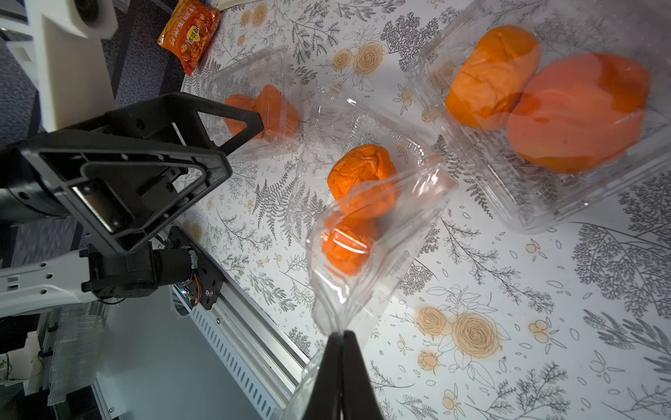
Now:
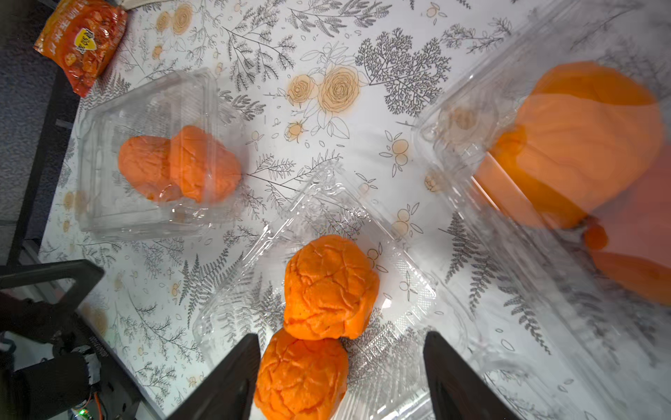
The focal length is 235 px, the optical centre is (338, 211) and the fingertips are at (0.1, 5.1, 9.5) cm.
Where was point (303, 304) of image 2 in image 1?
[345, 186]
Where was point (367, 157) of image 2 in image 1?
[384, 103]
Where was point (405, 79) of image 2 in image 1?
[413, 48]
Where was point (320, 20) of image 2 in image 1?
[358, 9]
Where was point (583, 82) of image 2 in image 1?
[497, 35]
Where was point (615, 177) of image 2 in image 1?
[507, 85]
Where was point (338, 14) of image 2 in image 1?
[370, 5]
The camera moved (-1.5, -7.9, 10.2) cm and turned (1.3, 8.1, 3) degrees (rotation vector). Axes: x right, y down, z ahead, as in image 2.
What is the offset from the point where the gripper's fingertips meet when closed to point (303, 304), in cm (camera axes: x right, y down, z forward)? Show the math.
Same point in image 1: (345, 186)
Lens distortion: small, but non-square pixels can throw off triangulation
Estimated depth ~ 14.2 cm
Right of the camera ~ -2.1 cm
Down from the camera ~ 5.2 cm
From the fingertips = (right, down, depth) - fingertips = (-2.1, 5.2, 14.2) - (0.1, 5.1, 9.5) = (-2.2, 0.1, 4.7) cm
Between the fingers? no
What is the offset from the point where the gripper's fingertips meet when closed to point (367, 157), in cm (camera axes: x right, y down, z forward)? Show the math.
Same point in image 1: (384, 103)
Lens distortion: small, but non-square pixels can throw off triangulation
Estimated depth ~ 19.9 cm
Right of the camera ~ 2.5 cm
Down from the camera ~ -4.2 cm
From the fingertips = (right, down, depth) - fingertips = (2.5, -4.2, 19.9) - (0.1, 5.1, 9.5) = (2.4, -9.3, 10.4) cm
Between the fingers? no
